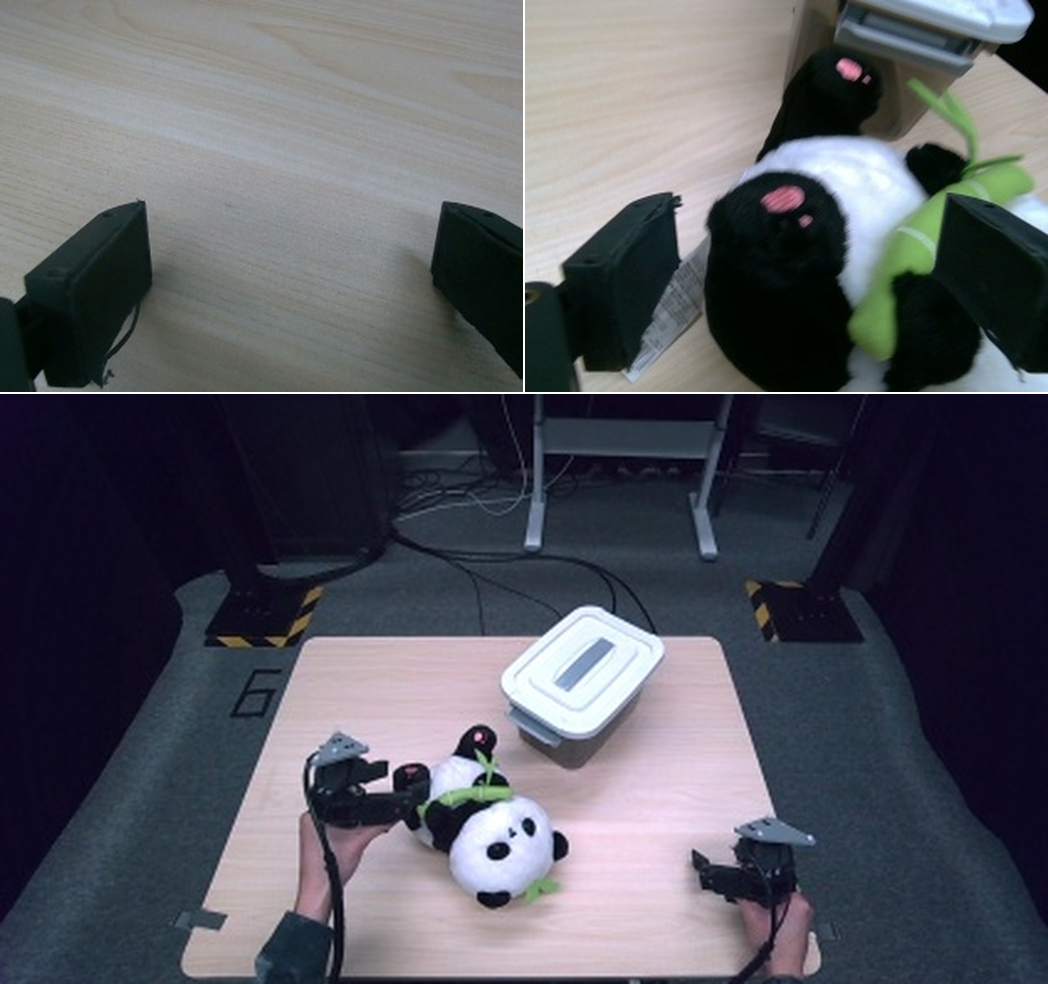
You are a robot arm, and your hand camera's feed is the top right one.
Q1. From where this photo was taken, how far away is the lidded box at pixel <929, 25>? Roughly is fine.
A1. 22 centimetres.

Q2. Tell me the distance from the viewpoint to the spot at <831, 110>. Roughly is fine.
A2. 20 centimetres.

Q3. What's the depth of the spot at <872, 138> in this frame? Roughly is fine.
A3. 34 centimetres.

